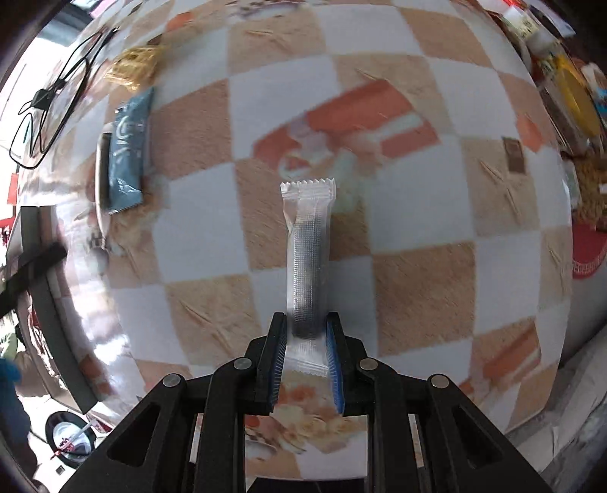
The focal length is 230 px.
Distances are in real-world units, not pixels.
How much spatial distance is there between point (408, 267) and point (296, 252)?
0.167 ft

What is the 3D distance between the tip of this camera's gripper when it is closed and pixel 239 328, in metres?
0.039

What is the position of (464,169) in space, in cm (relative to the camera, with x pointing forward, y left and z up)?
(8.8, -7.6, 4.3)

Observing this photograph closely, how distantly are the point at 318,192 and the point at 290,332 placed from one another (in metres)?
0.066

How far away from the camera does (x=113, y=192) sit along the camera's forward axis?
0.102 m

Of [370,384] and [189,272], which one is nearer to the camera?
[370,384]

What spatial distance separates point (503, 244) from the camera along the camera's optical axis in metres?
0.092

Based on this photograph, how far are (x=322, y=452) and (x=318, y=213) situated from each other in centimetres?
16.0

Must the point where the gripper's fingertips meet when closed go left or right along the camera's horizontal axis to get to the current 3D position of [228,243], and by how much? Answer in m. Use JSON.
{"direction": "left", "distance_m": 0.037}

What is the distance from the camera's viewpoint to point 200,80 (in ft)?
0.293

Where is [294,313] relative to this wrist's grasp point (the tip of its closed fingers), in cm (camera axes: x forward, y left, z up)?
(-2.3, 0.6, 1.1)

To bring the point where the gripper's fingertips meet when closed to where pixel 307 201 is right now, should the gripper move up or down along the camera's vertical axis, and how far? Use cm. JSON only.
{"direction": "up", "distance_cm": 6.0}

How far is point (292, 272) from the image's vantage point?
103mm

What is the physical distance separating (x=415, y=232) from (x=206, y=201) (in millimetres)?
98

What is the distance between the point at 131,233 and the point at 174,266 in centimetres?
3.8

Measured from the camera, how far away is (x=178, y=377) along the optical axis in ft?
0.201

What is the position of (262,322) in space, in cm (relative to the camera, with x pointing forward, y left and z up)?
(11.0, 2.1, -3.1)

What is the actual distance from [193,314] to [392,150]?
0.417 ft

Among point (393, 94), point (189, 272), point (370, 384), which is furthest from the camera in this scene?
point (189, 272)

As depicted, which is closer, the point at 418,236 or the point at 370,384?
the point at 370,384

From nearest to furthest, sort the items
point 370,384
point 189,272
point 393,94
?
point 370,384 < point 393,94 < point 189,272

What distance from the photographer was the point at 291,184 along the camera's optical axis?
3.76 inches

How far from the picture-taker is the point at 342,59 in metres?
0.082

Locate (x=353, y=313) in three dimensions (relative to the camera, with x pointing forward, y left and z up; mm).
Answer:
(105, -22, -25)

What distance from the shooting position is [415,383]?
0.064 metres

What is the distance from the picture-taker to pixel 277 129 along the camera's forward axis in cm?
9.3
